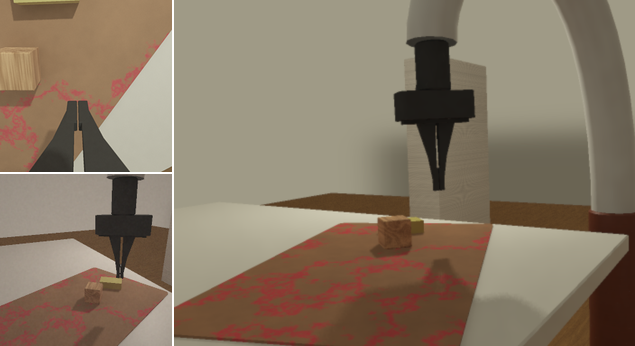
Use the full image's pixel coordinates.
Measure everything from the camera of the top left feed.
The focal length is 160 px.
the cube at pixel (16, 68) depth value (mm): 167
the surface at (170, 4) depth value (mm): 196
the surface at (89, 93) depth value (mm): 230
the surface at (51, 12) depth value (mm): 189
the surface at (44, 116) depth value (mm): 239
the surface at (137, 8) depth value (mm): 195
